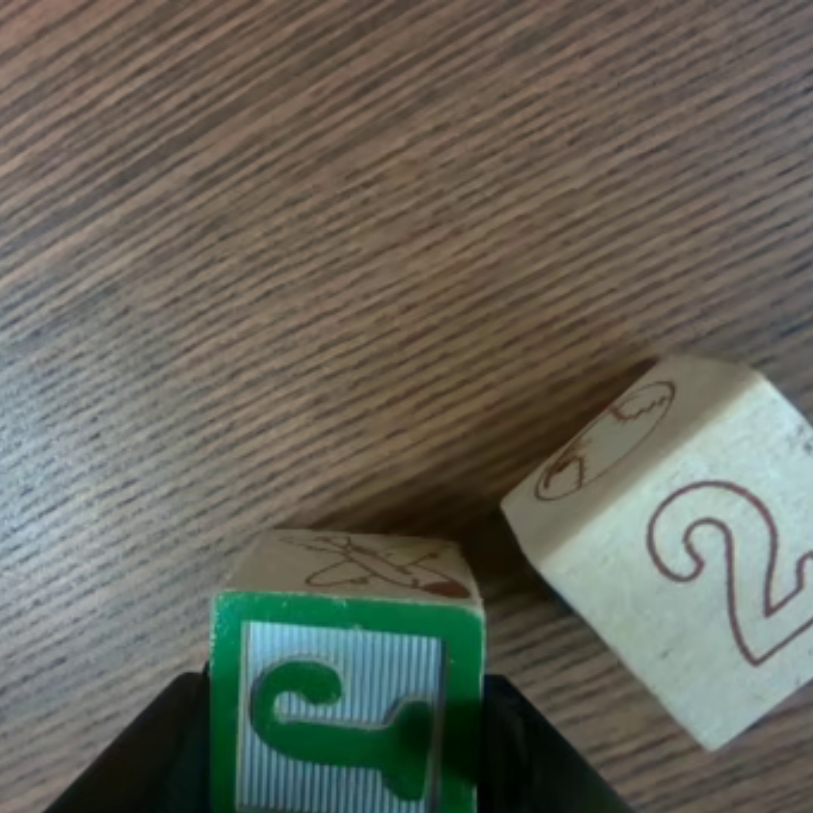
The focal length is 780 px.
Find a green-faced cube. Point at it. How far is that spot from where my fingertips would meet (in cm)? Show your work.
Where the fingertips would meet: at (341, 711), depth ≈ 9.5 cm
Green-faced cube: at (346, 609), depth ≈ 8.2 cm
Ahead = object depth - fingertip depth = 8.2 - 9.5 = -1.3 cm
Right of the fingertips ≈ 0.1 cm
Down from the fingertips ≈ -1.6 cm
Straight-line distance = √(ahead² + right² + down²) = √((-1.3)² + 0.1² + (-1.6)²) = 2.1 cm
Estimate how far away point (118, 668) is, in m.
0.119
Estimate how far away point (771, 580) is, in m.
0.079
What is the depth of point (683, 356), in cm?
9.5
